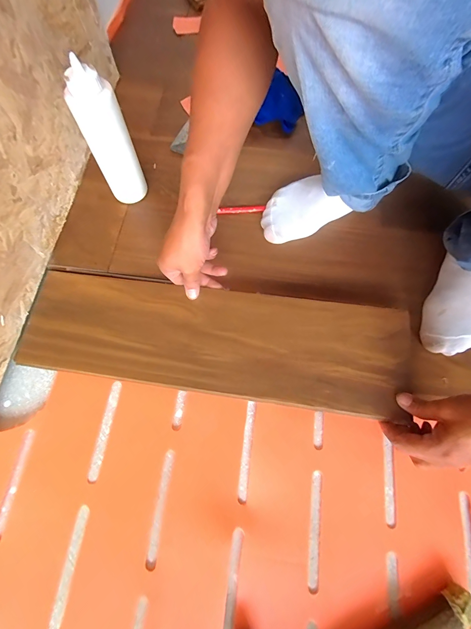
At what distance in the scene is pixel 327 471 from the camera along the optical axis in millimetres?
413

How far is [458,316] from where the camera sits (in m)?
0.439

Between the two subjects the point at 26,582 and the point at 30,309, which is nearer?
the point at 26,582

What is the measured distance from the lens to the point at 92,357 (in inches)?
16.93

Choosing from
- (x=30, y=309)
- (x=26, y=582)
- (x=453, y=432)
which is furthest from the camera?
(x=30, y=309)

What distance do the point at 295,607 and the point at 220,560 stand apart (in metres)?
0.104

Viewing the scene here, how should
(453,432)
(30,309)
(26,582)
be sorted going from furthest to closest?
(30,309) → (26,582) → (453,432)

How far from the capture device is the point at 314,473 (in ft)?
1.354

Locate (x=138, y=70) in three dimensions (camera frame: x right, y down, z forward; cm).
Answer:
(-21.4, -54.0, 65.1)

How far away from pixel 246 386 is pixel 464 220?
0.412 m

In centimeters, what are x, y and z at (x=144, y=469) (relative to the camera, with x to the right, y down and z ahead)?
(-12.6, 21.5, 40.9)

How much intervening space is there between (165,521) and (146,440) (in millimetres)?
105

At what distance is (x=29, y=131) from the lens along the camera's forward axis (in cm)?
42.0

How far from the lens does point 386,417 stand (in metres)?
0.381

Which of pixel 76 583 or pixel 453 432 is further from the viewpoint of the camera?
pixel 76 583

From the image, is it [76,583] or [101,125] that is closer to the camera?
[76,583]

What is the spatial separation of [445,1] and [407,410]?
376 millimetres

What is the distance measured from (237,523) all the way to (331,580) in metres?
0.131

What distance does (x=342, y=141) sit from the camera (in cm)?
32.9

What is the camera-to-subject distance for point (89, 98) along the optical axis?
15.07 inches

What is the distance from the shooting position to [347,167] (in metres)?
0.377

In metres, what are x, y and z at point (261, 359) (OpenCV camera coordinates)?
(0.037, 0.064, 0.416)

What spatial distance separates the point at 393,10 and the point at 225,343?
13.95 inches
